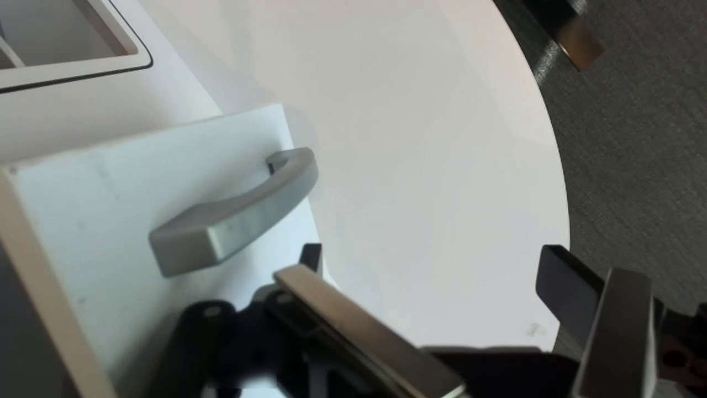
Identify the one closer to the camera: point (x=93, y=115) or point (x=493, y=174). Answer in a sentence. In the depth comparison of point (x=93, y=115) and point (x=493, y=174), the closer one is point (x=93, y=115).
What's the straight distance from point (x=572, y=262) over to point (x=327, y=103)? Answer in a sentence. Measured in 3D, the distance from point (x=572, y=262) to point (x=327, y=103) is 297 mm.
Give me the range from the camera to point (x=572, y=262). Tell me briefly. The image puts point (x=572, y=262) at a depth of 143 mm.
